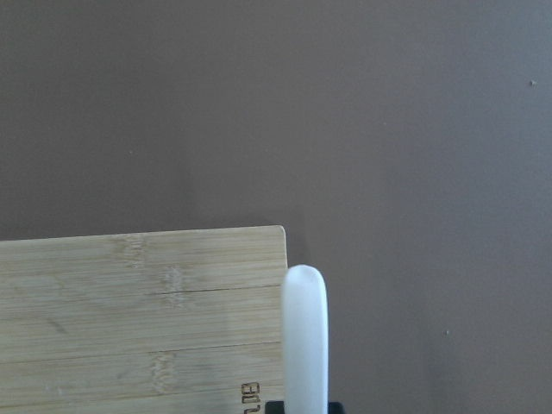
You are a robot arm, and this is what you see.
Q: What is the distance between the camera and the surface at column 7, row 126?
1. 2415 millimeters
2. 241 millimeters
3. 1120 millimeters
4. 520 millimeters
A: 2
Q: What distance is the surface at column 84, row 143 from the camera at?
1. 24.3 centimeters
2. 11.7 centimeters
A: 1
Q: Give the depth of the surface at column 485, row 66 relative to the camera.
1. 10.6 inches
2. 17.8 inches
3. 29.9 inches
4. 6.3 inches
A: 1
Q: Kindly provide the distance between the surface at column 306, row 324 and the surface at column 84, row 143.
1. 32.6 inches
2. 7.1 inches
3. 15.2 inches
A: 2
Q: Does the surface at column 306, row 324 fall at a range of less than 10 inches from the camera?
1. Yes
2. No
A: 1
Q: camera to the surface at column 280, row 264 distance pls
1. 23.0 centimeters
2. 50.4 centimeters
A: 1
